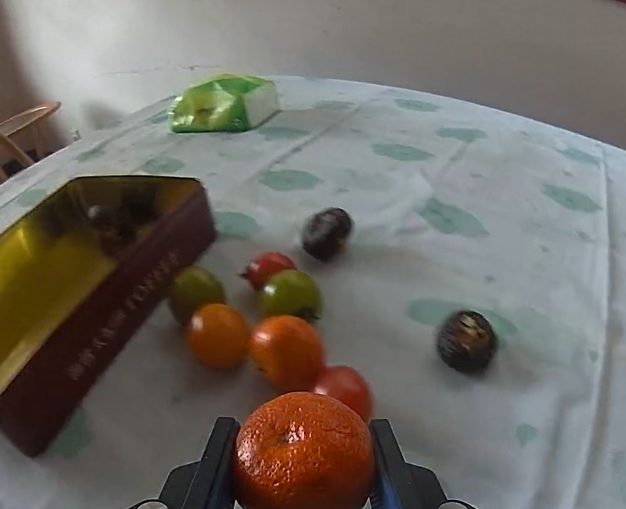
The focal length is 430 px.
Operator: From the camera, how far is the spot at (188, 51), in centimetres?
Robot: Close to 123.9 cm.
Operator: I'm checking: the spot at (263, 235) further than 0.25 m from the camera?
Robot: Yes.
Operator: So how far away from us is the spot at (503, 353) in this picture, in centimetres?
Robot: Its depth is about 23.2 cm.
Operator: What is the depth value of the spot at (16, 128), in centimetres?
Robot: About 143.6 cm from the camera.
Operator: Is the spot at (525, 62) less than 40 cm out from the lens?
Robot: No.
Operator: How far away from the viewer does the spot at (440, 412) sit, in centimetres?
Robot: Its depth is about 20.6 cm.
